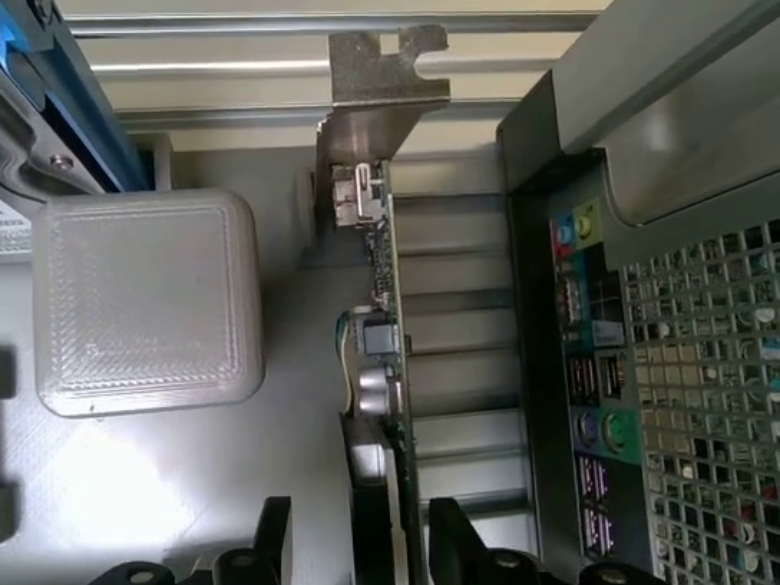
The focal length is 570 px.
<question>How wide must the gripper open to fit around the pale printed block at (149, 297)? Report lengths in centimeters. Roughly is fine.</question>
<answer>Just about 3 cm.</answer>
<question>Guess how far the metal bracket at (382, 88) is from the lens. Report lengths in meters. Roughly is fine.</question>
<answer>Close to 0.09 m.</answer>
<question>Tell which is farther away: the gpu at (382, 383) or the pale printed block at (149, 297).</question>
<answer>It's the gpu.</answer>
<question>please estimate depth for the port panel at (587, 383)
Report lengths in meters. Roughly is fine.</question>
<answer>That's 0.19 m.</answer>
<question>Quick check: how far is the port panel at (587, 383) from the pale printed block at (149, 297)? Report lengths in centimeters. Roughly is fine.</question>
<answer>Looks like 17 cm.</answer>
